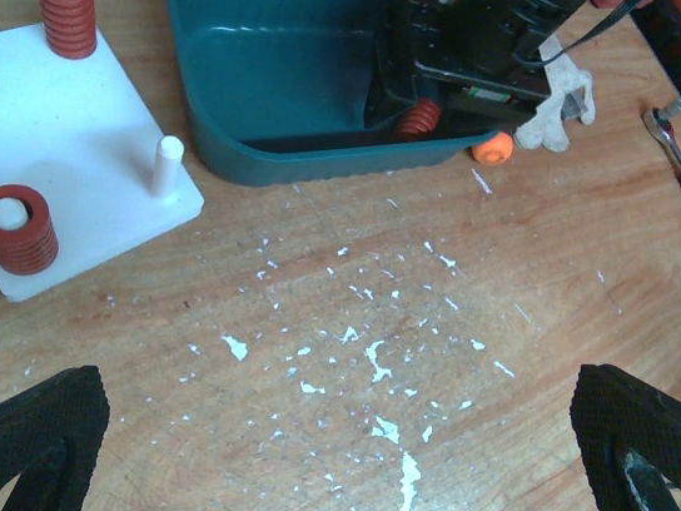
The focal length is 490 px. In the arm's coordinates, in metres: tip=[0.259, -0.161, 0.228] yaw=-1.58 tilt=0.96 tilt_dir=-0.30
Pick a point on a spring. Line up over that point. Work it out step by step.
Spring: pixel (422, 118)
Where the gripper would land: (198, 430)
Gap right in the image ≈ 0.126 m
Gap up in the image ≈ 0.206 m
Image right, in the arm's axes = (cos(yaw), sin(yaw)) = (cos(-1.58), sin(-1.58)) = (-0.009, -1.000)
Image up, in the arm's axes = (-sin(yaw), cos(yaw)) = (1.000, -0.009)
Move = gap right × image right + gap up × image up = 0.126 × (-0.009, -1.000) + 0.206 × (1.000, -0.009) = (0.205, -0.128) m
Target = tip + move = (0.259, -0.161) + (0.205, -0.128) = (0.464, -0.289) m
Length of the move = √(0.205² + (-0.128)²) = 0.242 m
Lined up before the move (within 0.02 m)? 0.242 ≥ 0.02, so no
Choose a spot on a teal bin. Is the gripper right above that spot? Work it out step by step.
Teal bin: pixel (276, 48)
Where the gripper would land: (198, 430)
Gap right in the image ≈ 0.026 m
Gap up in the image ≈ 0.283 m
Image right, in the arm's axes = (cos(yaw), sin(yaw)) = (cos(-1.58), sin(-1.58)) = (-0.009, -1.000)
Image up, in the arm's axes = (-sin(yaw), cos(yaw)) = (1.000, -0.009)
Move = gap right × image right + gap up × image up = 0.026 × (-0.009, -1.000) + 0.283 × (1.000, -0.009) = (0.283, -0.029) m
Target = tip + move = (0.259, -0.161) + (0.283, -0.029) = (0.542, -0.190) m
Length of the move = √(0.283² + (-0.029)²) = 0.284 m
Lined up (within 0.02 m)? 0.284 ≥ 0.02, so no
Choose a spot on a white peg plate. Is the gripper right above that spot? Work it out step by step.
White peg plate: pixel (75, 148)
Where the gripper would land: (198, 430)
Gap right in the image ≈ -0.094 m
Gap up in the image ≈ 0.155 m
Image right, in the arm's axes = (cos(yaw), sin(yaw)) = (cos(-1.58), sin(-1.58)) = (-0.009, -1.000)
Image up, in the arm's axes = (-sin(yaw), cos(yaw)) = (1.000, -0.009)
Move = gap right × image right + gap up × image up = -0.094 × (-0.009, -1.000) + 0.155 × (1.000, -0.009) = (0.156, 0.093) m
Target = tip + move = (0.259, -0.161) + (0.156, 0.093) = (0.415, -0.068) m
Length of the move = √(0.156² + 0.093²) = 0.182 m
Lined up (within 0.02 m)? 0.182 ≥ 0.02, so no
